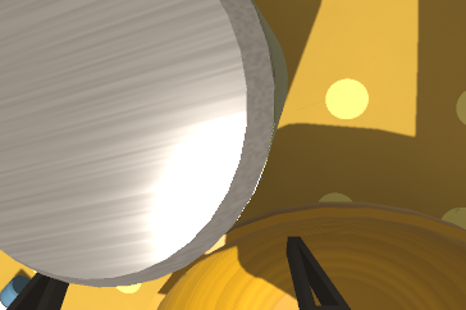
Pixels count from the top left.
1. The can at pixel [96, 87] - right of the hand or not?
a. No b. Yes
a
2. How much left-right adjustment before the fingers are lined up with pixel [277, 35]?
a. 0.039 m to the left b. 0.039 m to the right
b
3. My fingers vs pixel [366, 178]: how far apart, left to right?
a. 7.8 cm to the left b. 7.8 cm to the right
b
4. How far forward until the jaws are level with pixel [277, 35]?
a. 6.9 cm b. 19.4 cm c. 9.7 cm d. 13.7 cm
a
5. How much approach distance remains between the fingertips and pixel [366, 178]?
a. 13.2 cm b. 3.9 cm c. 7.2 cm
b
